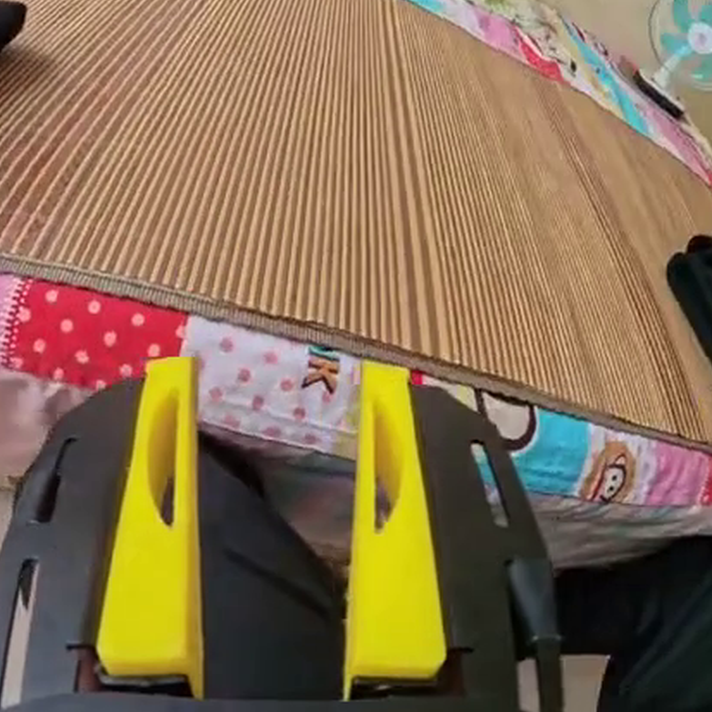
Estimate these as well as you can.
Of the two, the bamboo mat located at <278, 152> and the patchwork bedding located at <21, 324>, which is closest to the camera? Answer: The patchwork bedding
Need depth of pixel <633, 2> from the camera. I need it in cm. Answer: 141.9 cm
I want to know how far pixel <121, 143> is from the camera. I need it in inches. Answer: 14.6 in
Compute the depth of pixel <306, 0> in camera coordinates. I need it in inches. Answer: 26.7 in
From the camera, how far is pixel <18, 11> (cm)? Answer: 35.0 cm
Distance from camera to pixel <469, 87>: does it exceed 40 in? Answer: No
